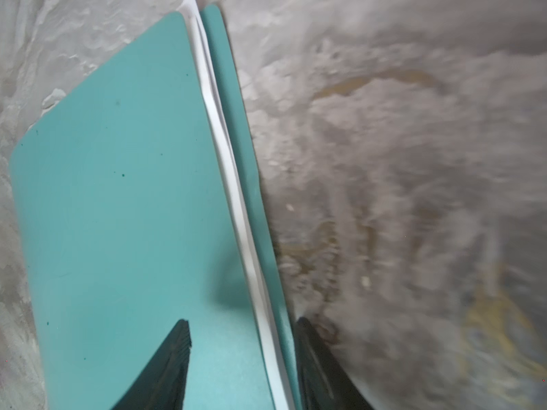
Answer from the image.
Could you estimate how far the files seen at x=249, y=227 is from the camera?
Its depth is about 101 millimeters.
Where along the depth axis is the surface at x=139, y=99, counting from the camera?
I'd say 119 millimeters.
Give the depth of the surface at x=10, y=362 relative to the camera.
Its depth is about 282 millimeters.
